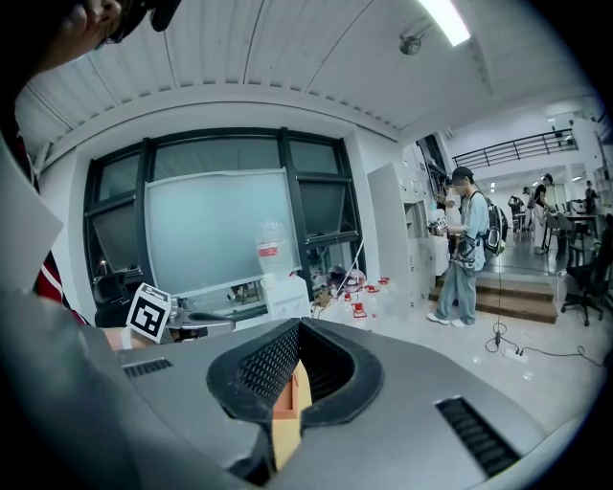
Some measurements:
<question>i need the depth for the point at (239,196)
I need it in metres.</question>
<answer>1.4 m</answer>
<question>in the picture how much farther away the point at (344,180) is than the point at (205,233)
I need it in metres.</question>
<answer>0.6 m</answer>
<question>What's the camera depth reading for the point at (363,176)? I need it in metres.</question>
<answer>1.7 m</answer>
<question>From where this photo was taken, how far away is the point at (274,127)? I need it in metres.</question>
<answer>1.5 m</answer>
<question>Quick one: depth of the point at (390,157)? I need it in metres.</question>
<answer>2.0 m</answer>
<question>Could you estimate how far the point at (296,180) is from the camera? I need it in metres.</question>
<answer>1.6 m</answer>
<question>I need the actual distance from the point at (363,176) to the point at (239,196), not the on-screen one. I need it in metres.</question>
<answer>1.5 m</answer>
